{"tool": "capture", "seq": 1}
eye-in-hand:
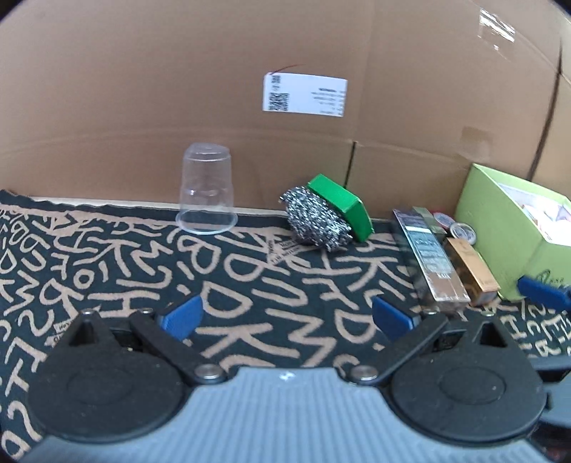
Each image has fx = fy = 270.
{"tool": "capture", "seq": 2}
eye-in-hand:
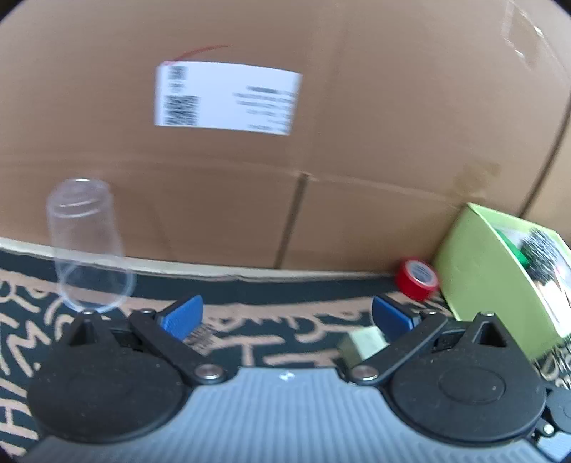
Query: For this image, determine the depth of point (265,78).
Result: 133mm
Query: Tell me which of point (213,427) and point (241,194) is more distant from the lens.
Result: point (241,194)
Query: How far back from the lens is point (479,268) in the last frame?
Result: 217mm
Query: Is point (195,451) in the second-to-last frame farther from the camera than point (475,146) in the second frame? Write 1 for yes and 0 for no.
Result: 0
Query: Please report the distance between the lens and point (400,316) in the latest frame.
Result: 102mm
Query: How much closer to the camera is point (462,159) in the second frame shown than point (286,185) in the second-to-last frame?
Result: 83mm
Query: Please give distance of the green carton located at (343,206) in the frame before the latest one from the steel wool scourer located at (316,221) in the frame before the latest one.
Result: 27mm
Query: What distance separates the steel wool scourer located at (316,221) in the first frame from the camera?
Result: 235mm
